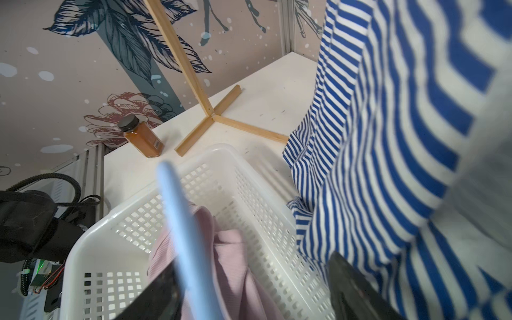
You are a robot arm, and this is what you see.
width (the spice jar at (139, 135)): 5.4cm.
